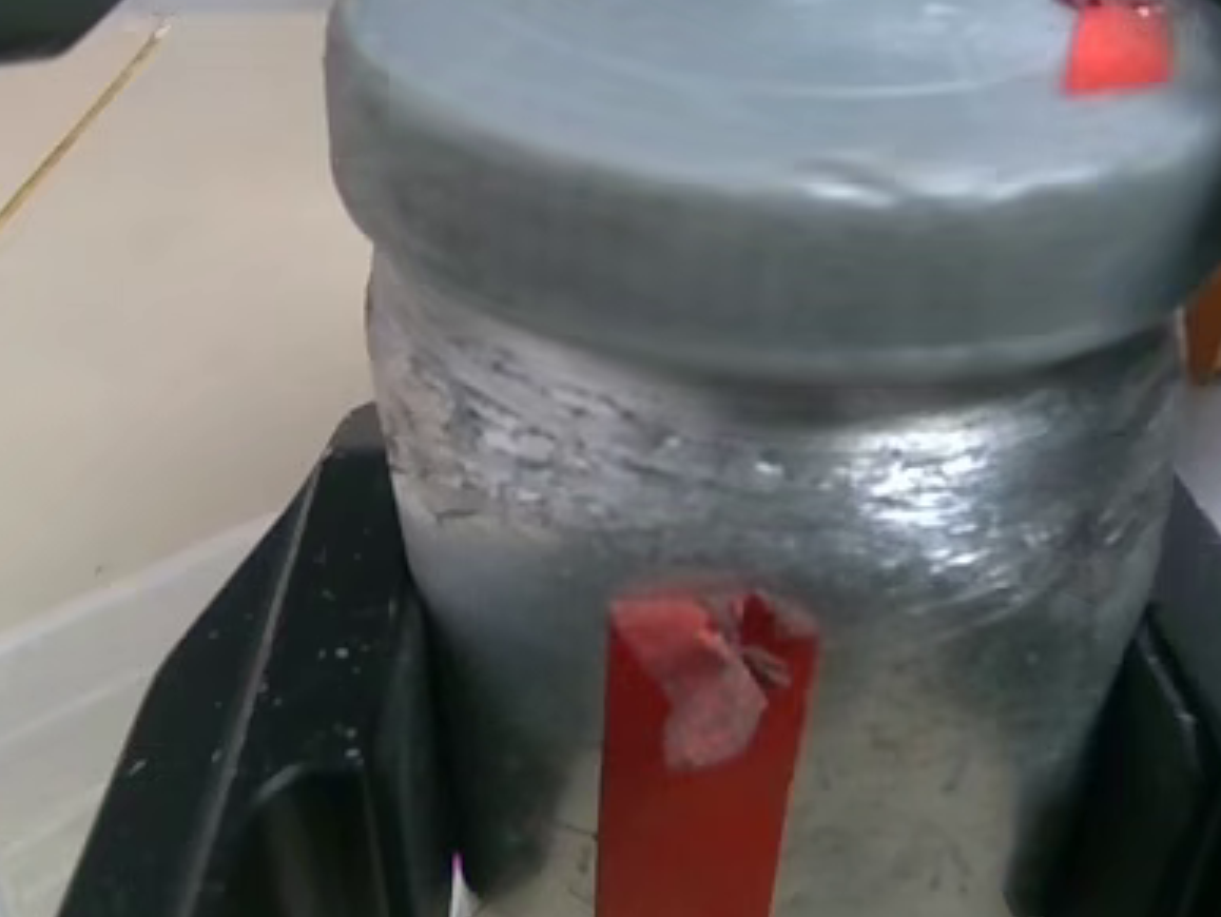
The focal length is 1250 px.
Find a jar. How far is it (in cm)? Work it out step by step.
Location: (760, 624)
Edge pixels: (396, 483), (1168, 483)
Size in pixels = 1168 - 396 = 772 px
Real size ≈ 3.9 cm
Distance from the camera = focal length * real size / size in pixels = 1250 * 3.9 / 772 = 6.3 cm
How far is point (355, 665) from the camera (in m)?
0.064
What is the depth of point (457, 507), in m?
0.062
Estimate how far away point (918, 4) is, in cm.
6.1
